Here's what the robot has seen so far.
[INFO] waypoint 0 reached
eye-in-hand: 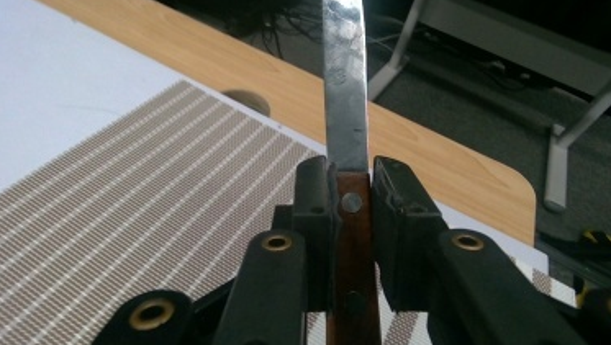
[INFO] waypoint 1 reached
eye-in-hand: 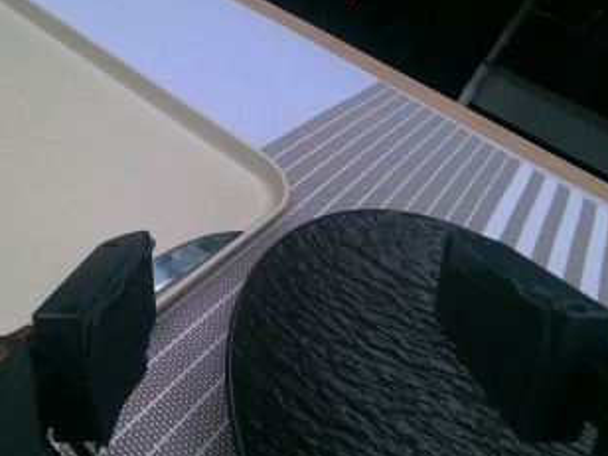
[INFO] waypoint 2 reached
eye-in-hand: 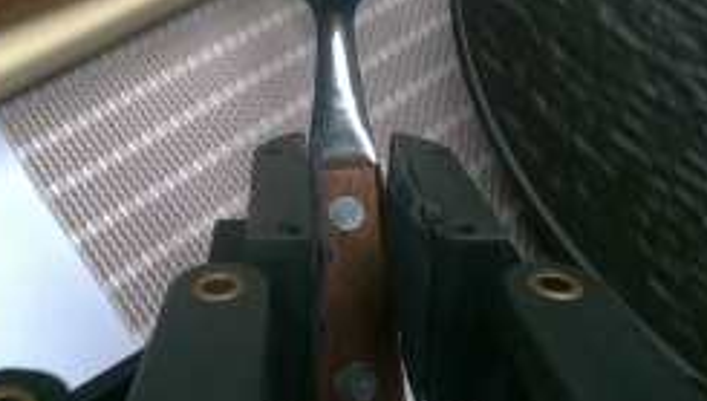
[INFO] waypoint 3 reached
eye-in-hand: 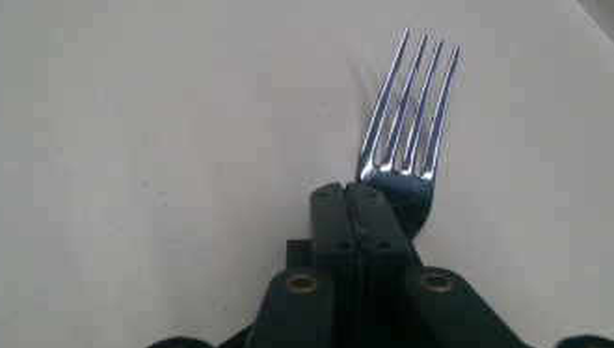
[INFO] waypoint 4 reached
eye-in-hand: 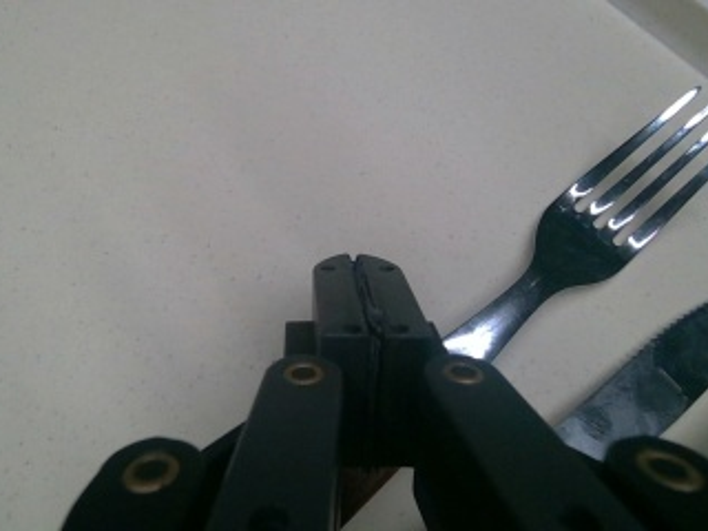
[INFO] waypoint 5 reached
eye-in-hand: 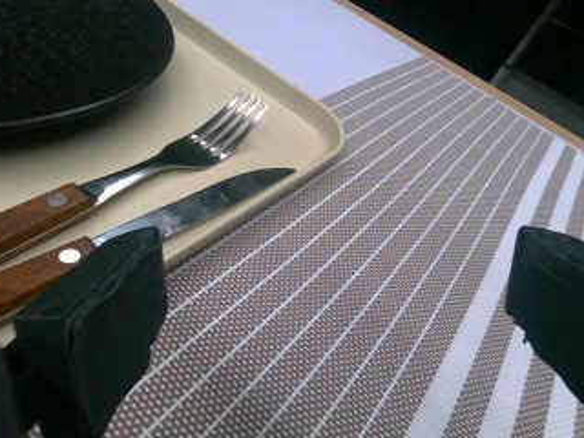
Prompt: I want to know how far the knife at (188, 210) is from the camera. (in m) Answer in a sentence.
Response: The distance from the camera to the knife at (188, 210) is 0.170 metres.

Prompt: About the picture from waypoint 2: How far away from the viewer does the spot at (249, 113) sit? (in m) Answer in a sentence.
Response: The distance from the camera to the spot at (249, 113) comes out to 0.147 metres.

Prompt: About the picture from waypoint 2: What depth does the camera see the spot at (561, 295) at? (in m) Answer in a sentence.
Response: Measured from the camera, the spot at (561, 295) is 0.071 metres away.

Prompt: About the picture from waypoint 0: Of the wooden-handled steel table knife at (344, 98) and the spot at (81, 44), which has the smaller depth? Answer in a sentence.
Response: Between the wooden-handled steel table knife at (344, 98) and the spot at (81, 44), the one that comes first in depth is the wooden-handled steel table knife at (344, 98).

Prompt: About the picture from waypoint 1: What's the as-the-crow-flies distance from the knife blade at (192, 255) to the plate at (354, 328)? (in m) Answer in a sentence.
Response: From the knife blade at (192, 255) to the plate at (354, 328) it is 0.084 metres.

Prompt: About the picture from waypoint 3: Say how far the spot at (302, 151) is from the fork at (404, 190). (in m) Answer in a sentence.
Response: In the real scene, the spot at (302, 151) and the fork at (404, 190) are separated by 0.036 metres, point to point.

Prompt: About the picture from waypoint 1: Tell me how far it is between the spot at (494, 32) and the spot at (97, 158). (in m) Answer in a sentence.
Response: The distance of the spot at (494, 32) from the spot at (97, 158) is about 1.610 metres.

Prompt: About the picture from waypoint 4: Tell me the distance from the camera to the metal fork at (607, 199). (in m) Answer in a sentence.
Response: The camera depth at the metal fork at (607, 199) is 0.138 metres.

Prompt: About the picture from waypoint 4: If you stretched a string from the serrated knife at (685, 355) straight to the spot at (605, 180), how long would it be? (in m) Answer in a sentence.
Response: Measured in 3D, the distance from the serrated knife at (685, 355) to the spot at (605, 180) is 0.050 metres.

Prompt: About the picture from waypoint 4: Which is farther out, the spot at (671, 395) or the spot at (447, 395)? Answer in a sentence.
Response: Measured from the camera, the farther of the spot at (671, 395) and the spot at (447, 395) is the spot at (671, 395).

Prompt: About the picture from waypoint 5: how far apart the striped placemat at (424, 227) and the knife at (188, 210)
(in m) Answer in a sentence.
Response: The striped placemat at (424, 227) and the knife at (188, 210) sit about 0.129 metres from each other.

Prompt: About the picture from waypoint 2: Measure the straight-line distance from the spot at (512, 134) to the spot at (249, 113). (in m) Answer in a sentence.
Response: Measured point to point, the spot at (512, 134) and the spot at (249, 113) are 0.060 metres apart.

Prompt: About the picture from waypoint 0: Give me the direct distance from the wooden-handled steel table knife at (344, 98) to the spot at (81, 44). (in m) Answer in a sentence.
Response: The actual distance between the wooden-handled steel table knife at (344, 98) and the spot at (81, 44) is close to 0.268 metres.

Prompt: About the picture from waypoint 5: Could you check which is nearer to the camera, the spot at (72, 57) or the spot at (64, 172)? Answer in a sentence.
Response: Between the spot at (72, 57) and the spot at (64, 172), the one more in the foreground is the spot at (64, 172).

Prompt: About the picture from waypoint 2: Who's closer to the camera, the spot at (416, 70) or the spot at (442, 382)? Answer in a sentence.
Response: The spot at (416, 70) and the spot at (442, 382) differ in depth, and the closer of them is the spot at (442, 382).

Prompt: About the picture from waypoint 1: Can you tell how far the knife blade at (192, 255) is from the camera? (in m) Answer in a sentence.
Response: In camera coordinates, the knife blade at (192, 255) has a depth of 0.206 metres.

